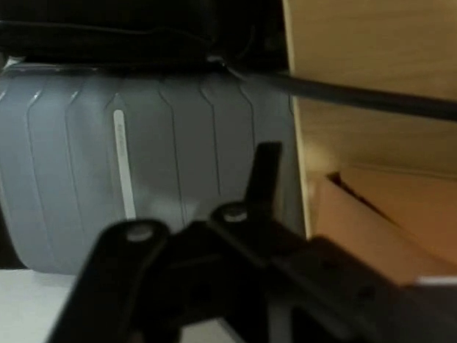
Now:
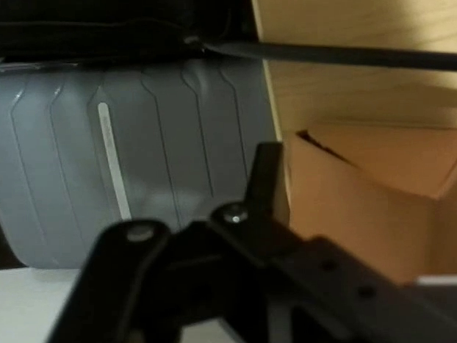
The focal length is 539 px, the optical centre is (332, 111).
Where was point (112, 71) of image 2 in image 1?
[130, 79]
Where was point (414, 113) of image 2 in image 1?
[452, 162]
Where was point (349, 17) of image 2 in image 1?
[390, 54]
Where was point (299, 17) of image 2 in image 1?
[335, 50]
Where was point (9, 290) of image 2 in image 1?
[10, 291]
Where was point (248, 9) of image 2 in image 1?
[273, 26]
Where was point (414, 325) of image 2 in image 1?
on the gripper
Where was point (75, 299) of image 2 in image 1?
on the gripper
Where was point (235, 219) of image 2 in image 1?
on the gripper
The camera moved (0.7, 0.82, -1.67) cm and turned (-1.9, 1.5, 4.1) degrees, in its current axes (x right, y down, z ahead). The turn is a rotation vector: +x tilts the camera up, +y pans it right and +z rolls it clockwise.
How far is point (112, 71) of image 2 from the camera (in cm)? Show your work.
Match in image 1: (130, 79)
Lens distortion: small
Without the rotation = (130, 79) rotated by (1.9, -1.5, -4.1) degrees = (111, 76)
Shift in y = 76 - 71 = 5 px, too small to triangulate
Estimated depth ~ 79.9 cm
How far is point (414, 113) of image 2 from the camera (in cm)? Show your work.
Match in image 1: (452, 162)
Lens distortion: small
Without the rotation = (452, 162) rotated by (1.9, -1.5, -4.1) degrees = (440, 136)
Shift in x = 440 - 414 = 26 px
Pixels from centre = 440 - 332 = 108 px
Depth = (focal length * move right - pixels from centre * move ahead) / shift = (539 * 0.7 - 108 * (-1.67)) / 26 = (377.3 - (-180.36)) / 26 = 557.66 / 26 = 21.4 cm
